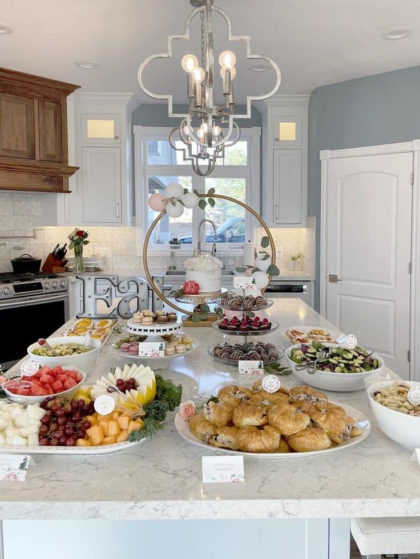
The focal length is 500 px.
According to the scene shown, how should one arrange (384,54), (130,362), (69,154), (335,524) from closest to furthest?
(335,524), (130,362), (384,54), (69,154)

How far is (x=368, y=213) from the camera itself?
4340mm

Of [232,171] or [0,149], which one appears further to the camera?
[232,171]

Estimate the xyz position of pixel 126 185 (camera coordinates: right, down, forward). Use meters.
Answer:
(-0.83, -0.94, 4.99)

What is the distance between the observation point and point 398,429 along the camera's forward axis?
4.06 feet

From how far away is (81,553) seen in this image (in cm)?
124

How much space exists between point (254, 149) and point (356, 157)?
4.43 feet

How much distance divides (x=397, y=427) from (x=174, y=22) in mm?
2804

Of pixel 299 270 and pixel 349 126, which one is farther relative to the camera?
pixel 299 270

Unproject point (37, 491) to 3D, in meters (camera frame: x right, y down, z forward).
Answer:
(-0.37, 0.46, 1.08)

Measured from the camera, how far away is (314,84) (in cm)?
448

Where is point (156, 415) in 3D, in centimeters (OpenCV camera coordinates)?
(-14, 36, 132)

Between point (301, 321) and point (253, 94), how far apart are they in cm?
272

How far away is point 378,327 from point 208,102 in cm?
309

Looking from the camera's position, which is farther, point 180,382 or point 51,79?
point 51,79

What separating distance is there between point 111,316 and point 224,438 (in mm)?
1908

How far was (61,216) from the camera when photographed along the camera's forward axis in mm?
4930

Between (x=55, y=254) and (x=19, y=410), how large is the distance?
12.5ft

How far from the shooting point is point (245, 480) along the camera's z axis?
1.13m

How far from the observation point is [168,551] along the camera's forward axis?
1.24m

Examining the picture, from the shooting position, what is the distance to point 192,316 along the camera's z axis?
2.29 m

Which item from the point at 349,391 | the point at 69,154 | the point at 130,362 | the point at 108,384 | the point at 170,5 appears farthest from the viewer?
the point at 69,154

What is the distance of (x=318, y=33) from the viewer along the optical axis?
3.30 m
